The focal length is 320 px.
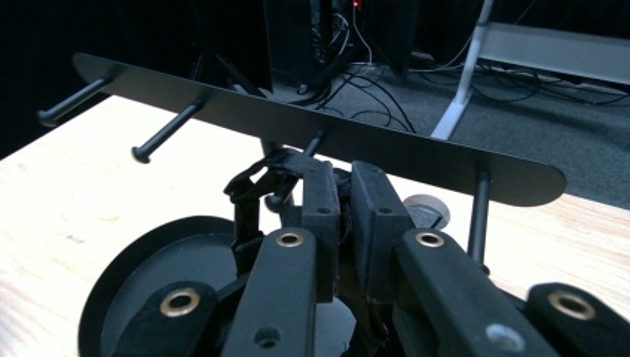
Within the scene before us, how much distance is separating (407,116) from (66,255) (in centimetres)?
140.3

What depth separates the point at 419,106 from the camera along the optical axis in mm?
1544

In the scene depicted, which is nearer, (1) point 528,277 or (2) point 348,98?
(1) point 528,277

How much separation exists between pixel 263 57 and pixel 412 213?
128.3cm

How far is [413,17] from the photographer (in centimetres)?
128.1

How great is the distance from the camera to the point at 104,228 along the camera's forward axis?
0.350 metres

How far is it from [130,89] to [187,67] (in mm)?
1382

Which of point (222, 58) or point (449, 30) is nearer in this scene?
point (222, 58)

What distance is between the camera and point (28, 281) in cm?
31.1

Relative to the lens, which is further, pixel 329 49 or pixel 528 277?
pixel 329 49

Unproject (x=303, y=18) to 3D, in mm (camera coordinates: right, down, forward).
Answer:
(-45, -673, 1358)

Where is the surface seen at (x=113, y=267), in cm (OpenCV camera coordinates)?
(-17.8, 7.9, 28.4)

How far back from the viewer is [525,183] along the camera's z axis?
11.5 cm

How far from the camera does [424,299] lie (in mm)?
59

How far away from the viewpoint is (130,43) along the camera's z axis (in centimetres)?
115.0

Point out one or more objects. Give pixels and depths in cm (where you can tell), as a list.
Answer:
- bar (370,145): 13.2 cm
- black strap (247,183)

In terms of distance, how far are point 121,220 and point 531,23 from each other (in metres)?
1.742

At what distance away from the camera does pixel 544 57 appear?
48.60 inches
